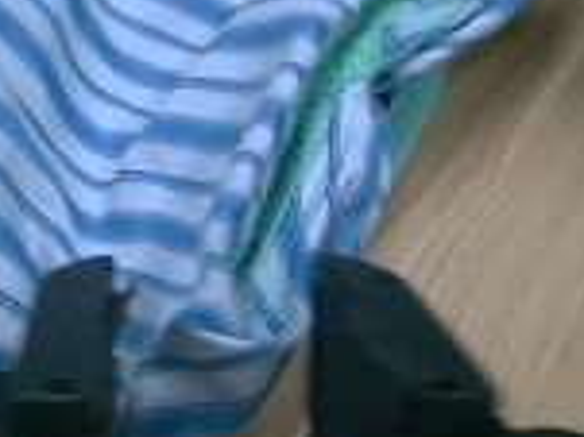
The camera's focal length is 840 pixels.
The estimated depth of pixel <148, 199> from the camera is 11.4 centimeters.
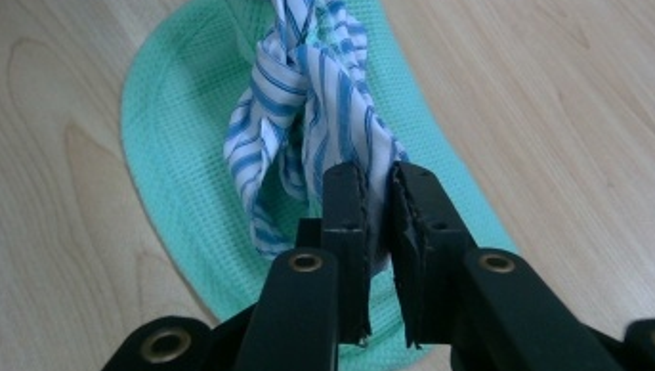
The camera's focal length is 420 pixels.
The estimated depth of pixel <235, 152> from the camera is 10.1 centimeters.
